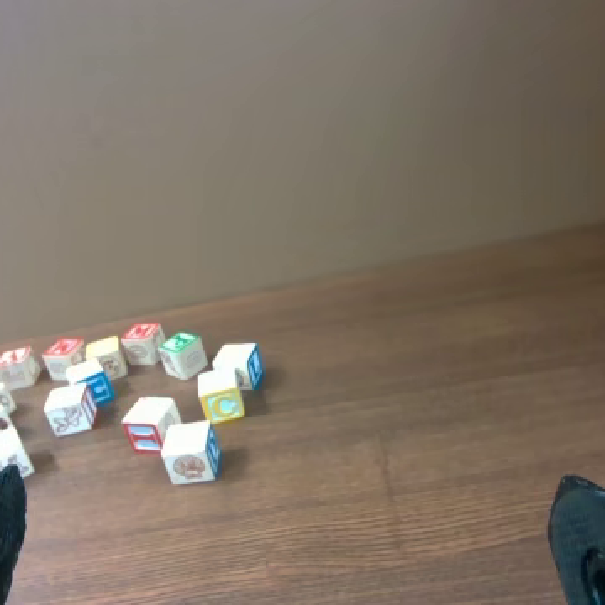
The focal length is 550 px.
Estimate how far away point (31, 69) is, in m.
0.538
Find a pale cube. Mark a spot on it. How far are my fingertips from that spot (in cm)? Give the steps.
Where the fingertips would meet: at (286, 501), depth ≈ 9.5 cm
Pale cube: at (69, 409), depth ≈ 44.9 cm
Ahead = object depth - fingertip depth = 44.9 - 9.5 = 35.4 cm
Right of the fingertips ≈ -18.0 cm
Down from the fingertips ≈ 5.5 cm
Distance = sqrt(ahead^2 + right^2 + down^2) = sqrt(35.4^2 + (-18.0)^2 + 5.5^2) = 40.1 cm
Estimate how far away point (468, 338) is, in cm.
47.3
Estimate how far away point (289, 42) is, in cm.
54.2
